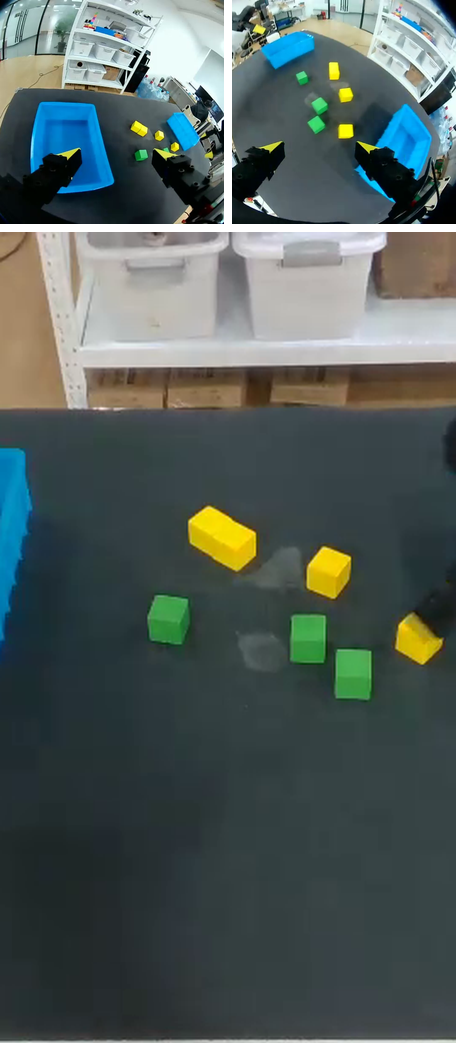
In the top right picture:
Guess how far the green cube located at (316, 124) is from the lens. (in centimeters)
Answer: 22.7cm.
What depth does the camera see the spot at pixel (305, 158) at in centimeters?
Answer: 21.6cm.
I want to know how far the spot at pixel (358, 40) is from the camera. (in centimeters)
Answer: 176.4cm.
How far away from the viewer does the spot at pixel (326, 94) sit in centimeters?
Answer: 29.8cm.
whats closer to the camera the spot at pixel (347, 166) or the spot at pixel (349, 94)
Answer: The spot at pixel (347, 166).
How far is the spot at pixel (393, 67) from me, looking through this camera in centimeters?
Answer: 126.6cm.
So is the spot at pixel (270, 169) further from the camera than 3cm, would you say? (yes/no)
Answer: Yes.
